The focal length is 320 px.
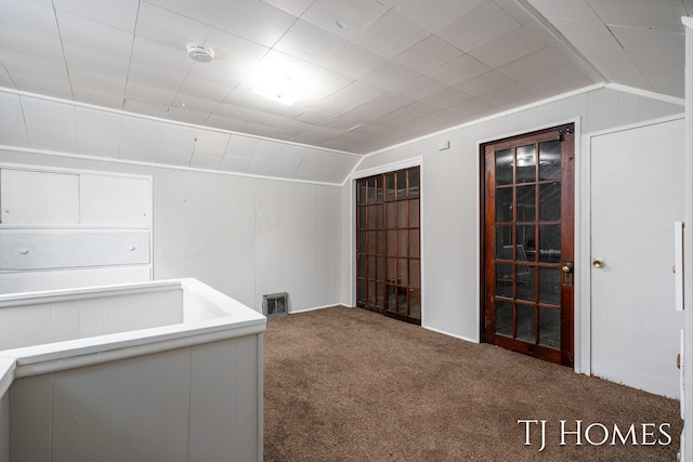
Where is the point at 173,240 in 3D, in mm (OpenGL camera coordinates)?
(-2072, -117, -3891)

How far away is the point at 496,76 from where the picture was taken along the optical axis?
2.47m

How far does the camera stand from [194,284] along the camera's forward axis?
212 cm

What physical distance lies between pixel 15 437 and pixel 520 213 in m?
3.47

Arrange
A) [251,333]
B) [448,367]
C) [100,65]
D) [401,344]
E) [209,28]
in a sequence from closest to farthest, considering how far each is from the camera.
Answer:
[251,333] < [209,28] < [100,65] < [448,367] < [401,344]

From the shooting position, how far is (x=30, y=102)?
2.77 m

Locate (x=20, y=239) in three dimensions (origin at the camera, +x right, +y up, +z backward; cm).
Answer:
(-309, -8, -306)

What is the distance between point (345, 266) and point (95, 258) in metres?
3.21

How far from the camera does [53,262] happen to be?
3.21 metres

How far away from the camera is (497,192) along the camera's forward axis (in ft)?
10.8

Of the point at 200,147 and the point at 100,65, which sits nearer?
the point at 100,65

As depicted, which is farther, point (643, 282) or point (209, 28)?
point (643, 282)

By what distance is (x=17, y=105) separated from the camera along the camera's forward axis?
9.04 feet

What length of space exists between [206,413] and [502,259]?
9.69 ft

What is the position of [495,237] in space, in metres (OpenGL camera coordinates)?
(1.52, -0.07, -3.31)

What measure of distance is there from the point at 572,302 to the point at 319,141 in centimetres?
321

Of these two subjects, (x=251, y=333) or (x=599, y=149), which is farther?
(x=599, y=149)

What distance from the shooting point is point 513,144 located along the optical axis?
124 inches

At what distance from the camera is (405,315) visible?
169 inches

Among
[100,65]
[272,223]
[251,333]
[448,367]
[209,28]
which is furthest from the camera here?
[272,223]

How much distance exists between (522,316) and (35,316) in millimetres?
3653

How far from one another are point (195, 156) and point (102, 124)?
3.02ft

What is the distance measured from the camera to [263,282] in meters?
4.59
